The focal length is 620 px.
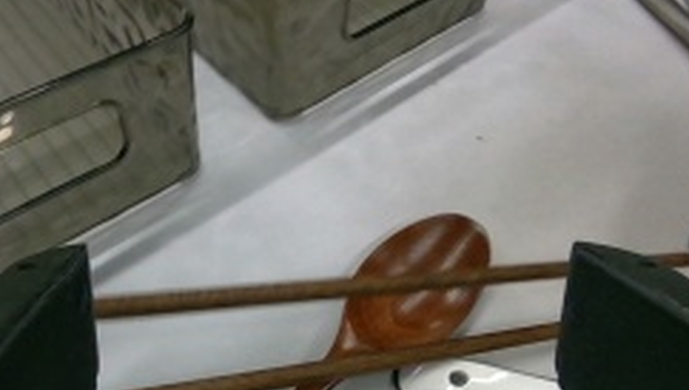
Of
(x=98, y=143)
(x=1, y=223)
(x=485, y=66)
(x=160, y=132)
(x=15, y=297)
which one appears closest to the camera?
(x=15, y=297)

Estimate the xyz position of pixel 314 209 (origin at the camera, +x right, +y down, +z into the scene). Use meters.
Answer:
(-0.013, 0.006, 0.260)

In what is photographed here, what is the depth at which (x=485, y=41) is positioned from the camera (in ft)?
1.119

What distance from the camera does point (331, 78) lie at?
0.951ft

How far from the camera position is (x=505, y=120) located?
1.001 ft

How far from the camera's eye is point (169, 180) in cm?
25.2

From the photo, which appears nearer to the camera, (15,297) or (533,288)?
(15,297)

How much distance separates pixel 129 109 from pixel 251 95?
0.087 metres

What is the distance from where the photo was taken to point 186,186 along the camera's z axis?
0.260m

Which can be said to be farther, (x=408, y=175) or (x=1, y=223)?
(x=408, y=175)

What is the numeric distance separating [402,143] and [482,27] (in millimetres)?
102

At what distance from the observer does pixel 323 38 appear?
266mm

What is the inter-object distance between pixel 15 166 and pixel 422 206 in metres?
0.175

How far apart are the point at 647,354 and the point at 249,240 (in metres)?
0.183

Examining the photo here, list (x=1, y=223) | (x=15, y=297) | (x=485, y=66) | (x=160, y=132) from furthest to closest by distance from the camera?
1. (x=485, y=66)
2. (x=160, y=132)
3. (x=1, y=223)
4. (x=15, y=297)

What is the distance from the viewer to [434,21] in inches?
12.82

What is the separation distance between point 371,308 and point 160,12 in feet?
0.433

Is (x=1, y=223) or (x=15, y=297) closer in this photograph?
(x=15, y=297)

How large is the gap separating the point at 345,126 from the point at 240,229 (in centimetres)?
7.5

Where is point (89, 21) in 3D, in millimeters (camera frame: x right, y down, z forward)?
(-124, -85, 294)

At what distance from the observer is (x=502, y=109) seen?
309 millimetres

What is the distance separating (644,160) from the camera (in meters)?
0.299

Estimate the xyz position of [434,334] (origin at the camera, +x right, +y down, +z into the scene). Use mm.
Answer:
(31, 49, 218)
